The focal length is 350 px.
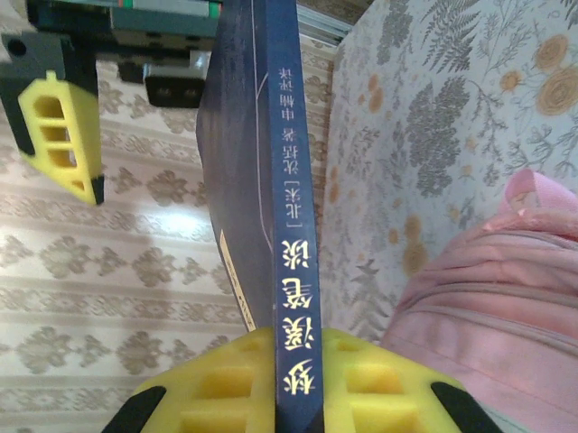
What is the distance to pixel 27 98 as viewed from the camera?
140 mm

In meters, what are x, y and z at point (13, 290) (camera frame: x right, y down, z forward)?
(-0.425, 0.113, 0.532)

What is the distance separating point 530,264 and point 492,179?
13.9 cm

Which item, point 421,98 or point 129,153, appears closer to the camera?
point 421,98

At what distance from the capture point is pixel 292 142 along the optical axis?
0.224 feet

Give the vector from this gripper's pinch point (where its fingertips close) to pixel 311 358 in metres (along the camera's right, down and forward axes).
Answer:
(0.001, -0.011, -0.035)

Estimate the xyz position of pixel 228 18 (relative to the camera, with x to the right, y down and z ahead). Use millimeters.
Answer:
(-21, -66, 116)

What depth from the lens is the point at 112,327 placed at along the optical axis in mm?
570

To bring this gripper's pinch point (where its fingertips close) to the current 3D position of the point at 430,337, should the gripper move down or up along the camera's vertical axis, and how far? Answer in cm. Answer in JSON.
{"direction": "down", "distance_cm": 5.8}

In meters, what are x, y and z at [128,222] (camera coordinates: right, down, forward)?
(-0.282, 0.009, 0.604)

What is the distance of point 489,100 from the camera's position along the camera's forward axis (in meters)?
0.356

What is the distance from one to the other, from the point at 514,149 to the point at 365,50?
0.405 meters

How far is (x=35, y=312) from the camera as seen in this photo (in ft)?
1.761

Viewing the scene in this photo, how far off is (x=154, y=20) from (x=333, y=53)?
29.66 inches

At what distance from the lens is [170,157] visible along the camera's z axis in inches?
25.48

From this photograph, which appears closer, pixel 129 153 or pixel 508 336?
pixel 508 336

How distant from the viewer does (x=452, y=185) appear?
1.265 feet

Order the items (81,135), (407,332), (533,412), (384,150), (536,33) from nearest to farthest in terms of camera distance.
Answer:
(81,135)
(533,412)
(407,332)
(536,33)
(384,150)

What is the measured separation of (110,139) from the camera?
615 mm

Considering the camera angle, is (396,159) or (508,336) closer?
(508,336)

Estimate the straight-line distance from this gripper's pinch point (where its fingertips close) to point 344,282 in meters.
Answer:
0.493

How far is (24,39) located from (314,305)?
6.10 inches

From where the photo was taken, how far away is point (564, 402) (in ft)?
0.572

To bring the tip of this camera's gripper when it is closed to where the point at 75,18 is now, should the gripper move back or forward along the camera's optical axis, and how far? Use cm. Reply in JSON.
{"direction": "forward", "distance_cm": 5.9}

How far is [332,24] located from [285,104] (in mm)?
829

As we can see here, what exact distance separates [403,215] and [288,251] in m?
0.423

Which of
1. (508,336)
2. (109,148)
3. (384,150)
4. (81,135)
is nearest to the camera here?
(81,135)
